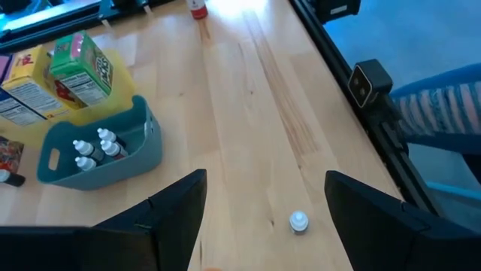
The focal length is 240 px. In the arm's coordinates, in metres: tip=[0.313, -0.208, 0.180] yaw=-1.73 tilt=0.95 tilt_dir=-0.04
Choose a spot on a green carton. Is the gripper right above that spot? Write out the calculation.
Green carton: at (83, 68)
Going straight down, the gripper lands at: (281, 250)
Gap right in the picture: about -0.234 m
Gap up in the picture: about 0.206 m
Picture right, in the arm's axes = (cos(yaw), sin(yaw)) = (cos(-1.73), sin(-1.73)) = (-0.159, -0.987)
Picture up, in the arm's axes = (-sin(yaw), cos(yaw)) = (0.987, -0.159)
Move = gap right * picture right + gap up * picture up = -0.234 * (-0.159, -0.987) + 0.206 * (0.987, -0.159) = (0.241, 0.198) m
Target = tip + move = (0.313, -0.208) + (0.241, 0.198) = (0.554, -0.010) m
Distance to move = sqrt(0.241^2 + 0.198^2) = 0.312 m
Lined up (within 0.02 m)? 0.312 >= 0.02, so no
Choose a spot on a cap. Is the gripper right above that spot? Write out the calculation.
Cap: at (297, 219)
Going straight down, the gripper lands at: (281, 250)
Gap right in the picture: about 0.019 m
Gap up in the picture: about 0.020 m
Picture right, in the arm's axes = (cos(yaw), sin(yaw)) = (cos(-1.73), sin(-1.73)) = (-0.159, -0.987)
Picture up, in the arm's axes = (-sin(yaw), cos(yaw)) = (0.987, -0.159)
Move = gap right * picture right + gap up * picture up = 0.019 * (-0.159, -0.987) + 0.020 * (0.987, -0.159) = (0.017, -0.022) m
Target = tip + move = (0.313, -0.208) + (0.017, -0.022) = (0.330, -0.230) m
Distance to move = sqrt(0.017^2 + (-0.022)^2) = 0.028 m
Lined up (within 0.02 m)? 0.028 >= 0.02, so no
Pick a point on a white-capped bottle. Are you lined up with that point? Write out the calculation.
White-capped bottle: at (86, 162)
Going straight down, the gripper lands at: (281, 250)
Gap right in the picture: about -0.249 m
Gap up in the picture: about 0.109 m
Picture right, in the arm's axes = (cos(yaw), sin(yaw)) = (cos(-1.73), sin(-1.73)) = (-0.159, -0.987)
Picture up, in the arm's axes = (-sin(yaw), cos(yaw)) = (0.987, -0.159)
Move = gap right * picture right + gap up * picture up = -0.249 * (-0.159, -0.987) + 0.109 * (0.987, -0.159) = (0.147, 0.228) m
Target = tip + move = (0.313, -0.208) + (0.147, 0.228) = (0.460, 0.020) m
Distance to move = sqrt(0.147^2 + 0.228^2) = 0.271 m
Lined up (within 0.02 m)? 0.271 >= 0.02, so no
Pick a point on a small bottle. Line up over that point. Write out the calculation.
Small bottle: at (84, 147)
Going straight down, the gripper lands at: (281, 250)
Gap right in the picture: about -0.263 m
Gap up in the picture: about 0.136 m
Picture right, in the arm's axes = (cos(yaw), sin(yaw)) = (cos(-1.73), sin(-1.73)) = (-0.159, -0.987)
Picture up, in the arm's axes = (-sin(yaw), cos(yaw)) = (0.987, -0.159)
Move = gap right * picture right + gap up * picture up = -0.263 * (-0.159, -0.987) + 0.136 * (0.987, -0.159) = (0.176, 0.238) m
Target = tip + move = (0.313, -0.208) + (0.176, 0.238) = (0.489, 0.030) m
Distance to move = sqrt(0.176^2 + 0.238^2) = 0.296 m
Lined up already (within 0.02 m)? 0.296 >= 0.02, so no
